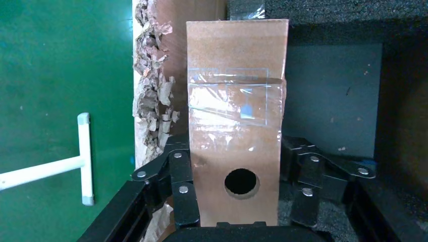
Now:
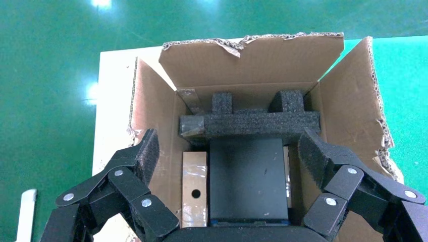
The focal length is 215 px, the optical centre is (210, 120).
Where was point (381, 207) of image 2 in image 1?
on the gripper
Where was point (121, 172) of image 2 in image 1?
on the gripper
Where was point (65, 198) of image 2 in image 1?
on the gripper
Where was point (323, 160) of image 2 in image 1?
on the gripper
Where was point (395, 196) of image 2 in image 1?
on the gripper
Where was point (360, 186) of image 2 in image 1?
on the gripper
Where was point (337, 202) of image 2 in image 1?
on the gripper
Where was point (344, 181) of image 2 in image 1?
on the gripper
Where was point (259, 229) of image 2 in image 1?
on the gripper
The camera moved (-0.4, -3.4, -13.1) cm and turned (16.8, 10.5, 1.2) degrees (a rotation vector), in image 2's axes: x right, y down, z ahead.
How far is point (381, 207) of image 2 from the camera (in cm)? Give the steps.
Same point in image 1: it moves with the camera, so can't triangulate
Depth ≈ 9.6 cm
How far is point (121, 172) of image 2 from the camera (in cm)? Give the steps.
Same point in image 1: it moves with the camera, so can't triangulate
Depth ≈ 10.4 cm
